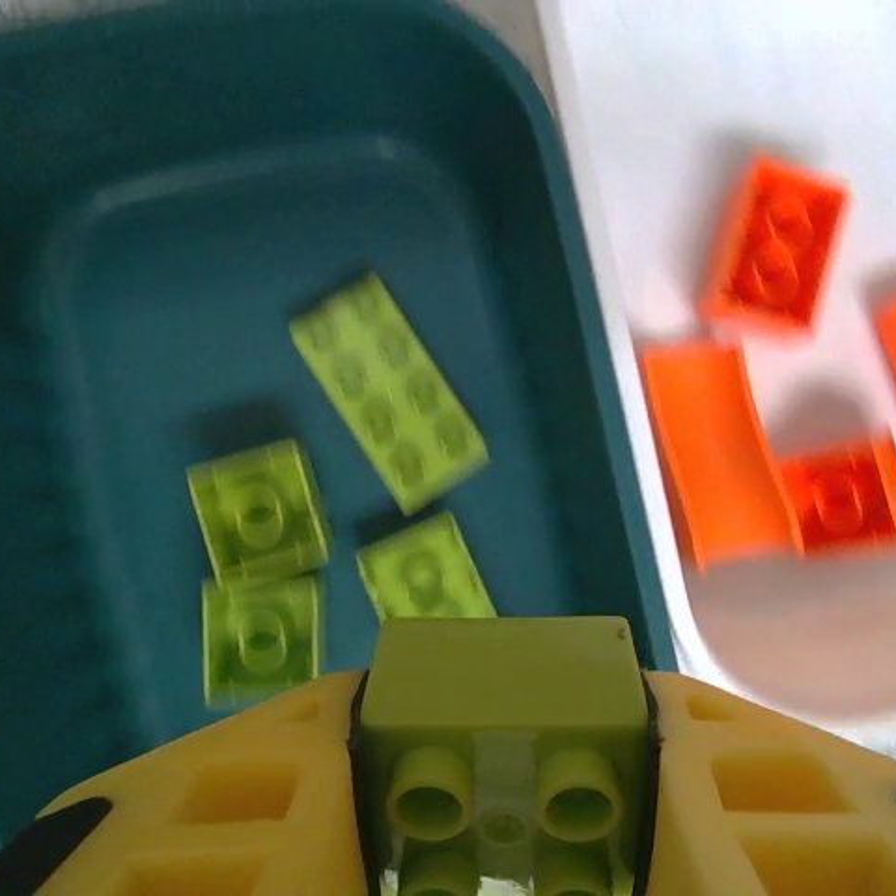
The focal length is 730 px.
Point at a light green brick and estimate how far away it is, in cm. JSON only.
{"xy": [419, 574], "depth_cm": 21.8}
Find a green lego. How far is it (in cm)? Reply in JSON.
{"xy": [357, 340], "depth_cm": 22.0}
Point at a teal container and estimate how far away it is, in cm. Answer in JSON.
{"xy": [124, 191], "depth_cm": 21.5}
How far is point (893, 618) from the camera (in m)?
0.235
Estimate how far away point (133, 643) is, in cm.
22.1
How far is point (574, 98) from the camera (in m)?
0.169
